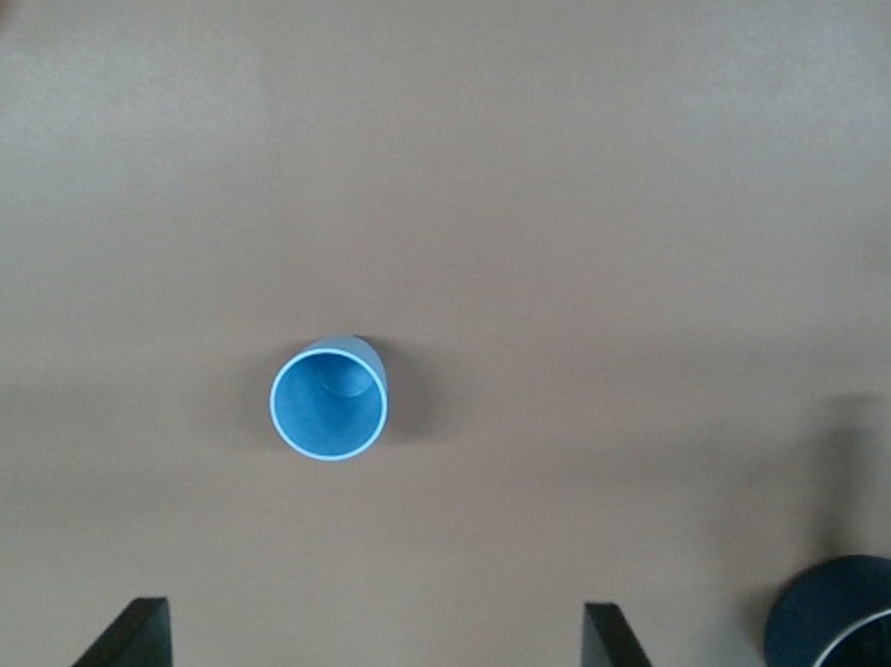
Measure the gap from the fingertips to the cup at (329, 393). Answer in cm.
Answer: 41.7 centimetres
